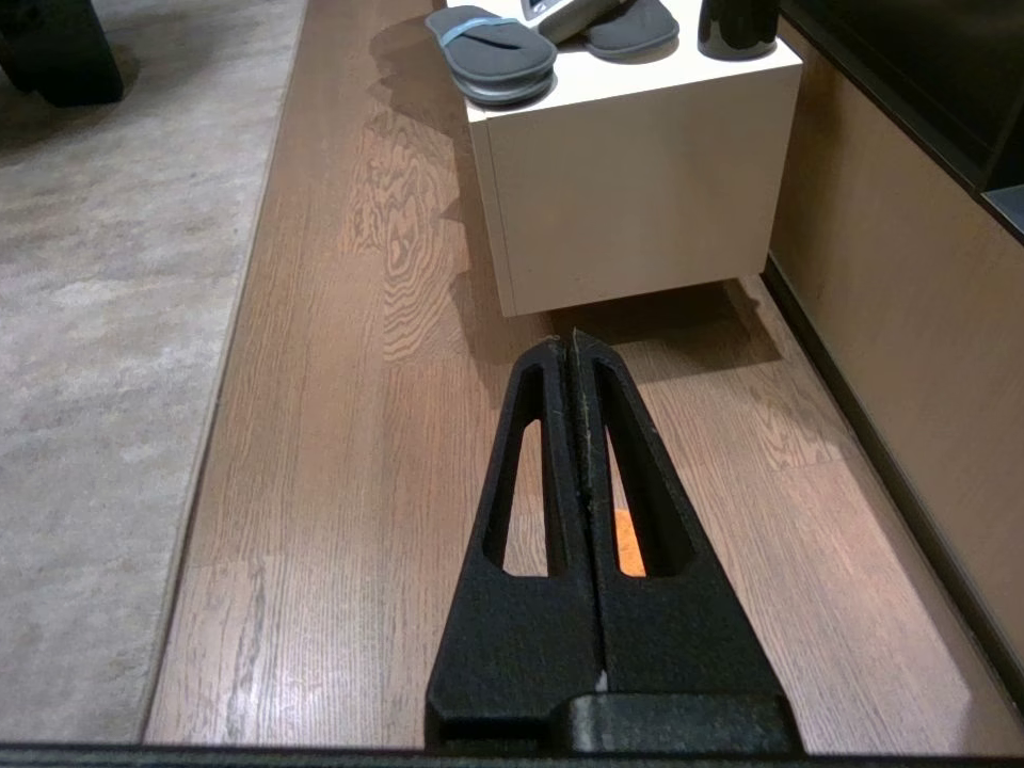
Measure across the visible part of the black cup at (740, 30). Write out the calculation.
True size ≈ 8.8 cm
Edge pixels: (699, 30), (776, 30)
Size in pixels = 776 - 699 = 77 px
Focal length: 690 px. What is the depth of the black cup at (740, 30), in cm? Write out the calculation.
Distance from the camera = focal length × true size / size in pixels = 690 × 8.8 / 77 = 78.9 cm
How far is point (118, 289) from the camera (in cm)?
131.9
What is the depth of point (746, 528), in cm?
82.3
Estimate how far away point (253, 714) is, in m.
0.746
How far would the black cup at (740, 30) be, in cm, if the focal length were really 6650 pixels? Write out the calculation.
Distance from the camera = focal length × true size / size in pixels = 6650 × 8.8 / 77 = 760.0 cm
